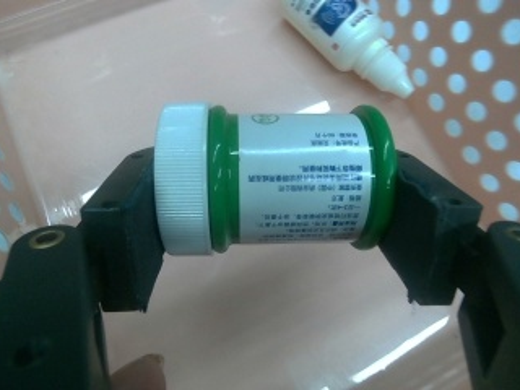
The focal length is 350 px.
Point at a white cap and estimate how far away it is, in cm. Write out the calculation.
Location: (181, 160)
Opposite edges: (181, 104), (183, 254)
Span in the image = √((183 - 181)² + (254 - 104)²) = 150 px
True span ≈ 4.0 cm
Distance = focal length · true span / span in the image = 350 · 4.0 / 150 = 9.3 cm
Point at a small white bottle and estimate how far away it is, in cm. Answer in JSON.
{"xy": [338, 23], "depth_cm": 17.0}
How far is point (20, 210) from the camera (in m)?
0.15
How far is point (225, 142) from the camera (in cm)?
8.8
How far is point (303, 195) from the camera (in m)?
0.09
